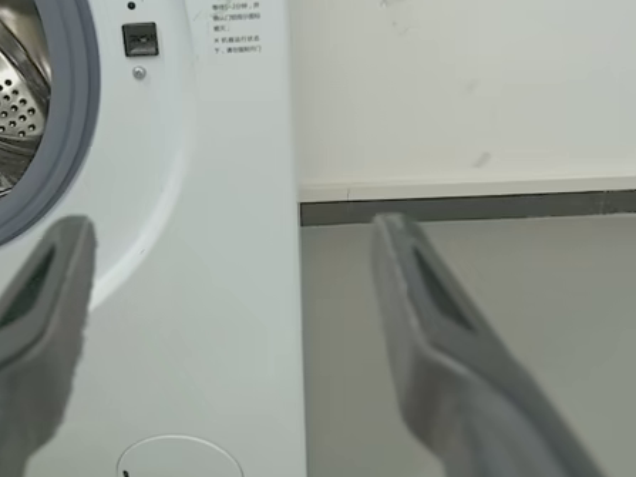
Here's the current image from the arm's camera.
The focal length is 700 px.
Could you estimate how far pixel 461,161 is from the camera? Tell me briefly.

From where the picture was taken, pixel 461,161 is about 44.8 inches away.

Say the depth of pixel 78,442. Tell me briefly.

The z-distance from the camera to pixel 78,442 is 23.7 inches.

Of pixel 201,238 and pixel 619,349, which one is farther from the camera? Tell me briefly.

Looking at pixel 619,349 and pixel 201,238, the one further back is pixel 619,349.

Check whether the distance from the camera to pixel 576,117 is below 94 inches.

Yes.

